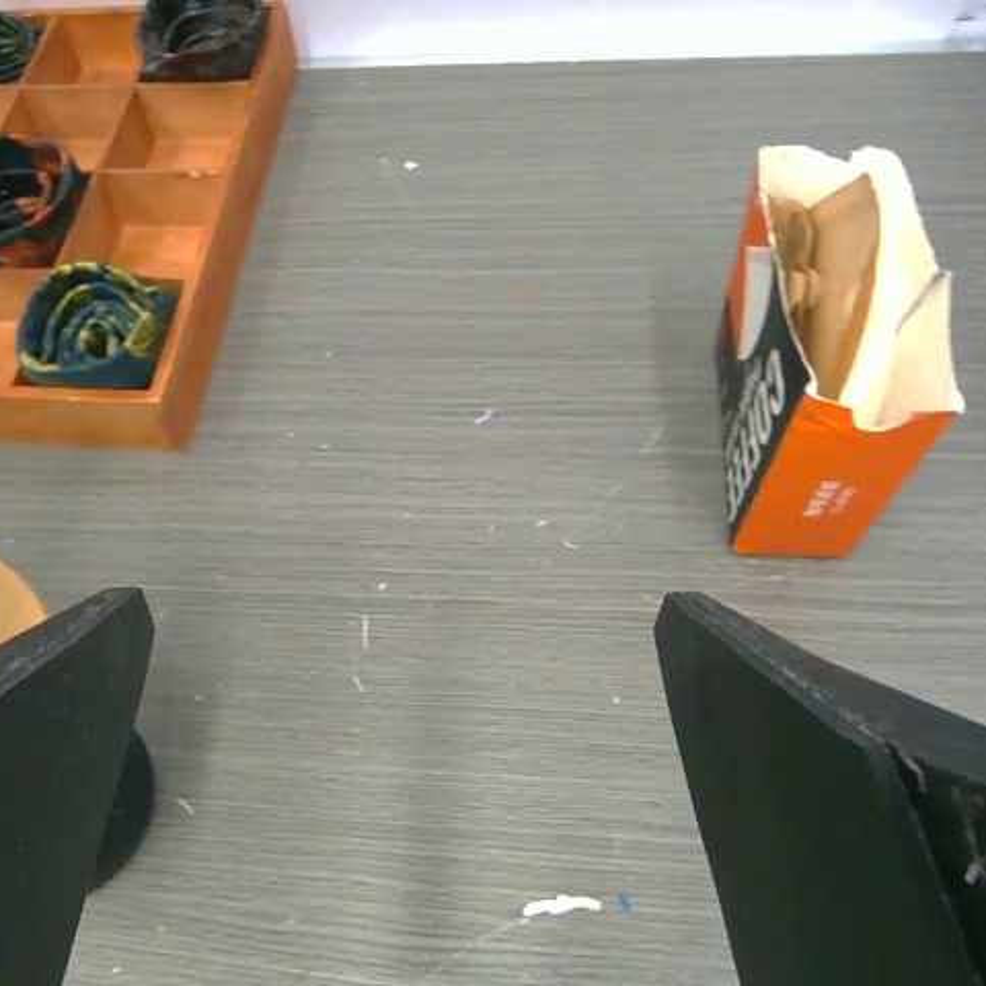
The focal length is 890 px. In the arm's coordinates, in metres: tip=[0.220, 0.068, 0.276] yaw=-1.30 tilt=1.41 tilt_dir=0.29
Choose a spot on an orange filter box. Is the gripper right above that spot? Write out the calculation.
Orange filter box: at (832, 348)
Where the gripper would land: (480, 865)
Error right in the image ≈ 0.145 m
Error up in the image ≈ 0.157 m
Image right, in the arm's axes = (cos(yaw), sin(yaw)) = (cos(-1.30), sin(-1.30)) = (0.267, -0.964)
Image up, in the arm's axes = (-sin(yaw), cos(yaw)) = (0.964, 0.267)
Move = error right × image right + error up × image up = 0.145 × (0.267, -0.964) + 0.157 × (0.964, 0.267) = (0.190, -0.098) m
New position = tip + move = (0.220, 0.068) + (0.190, -0.098) = (0.410, -0.030) m
Length of the move = √(0.190² + (-0.098)²) = 0.214 m
Lined up (within 0.02 m)? 0.214 ≥ 0.02, so no
